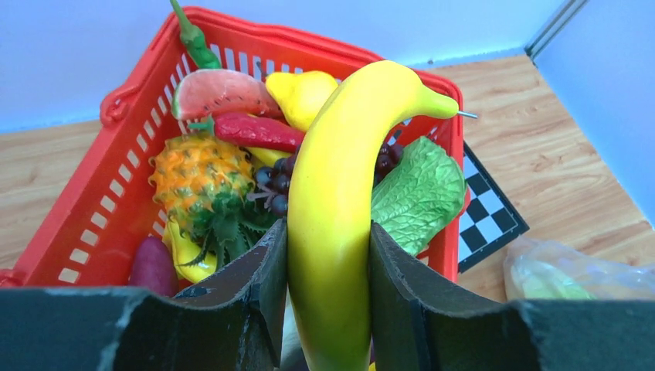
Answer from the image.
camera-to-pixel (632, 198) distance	720 mm
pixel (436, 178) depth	275 mm
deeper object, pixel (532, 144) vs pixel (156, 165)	Pixel (532, 144)
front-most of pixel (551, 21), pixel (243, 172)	Pixel (243, 172)
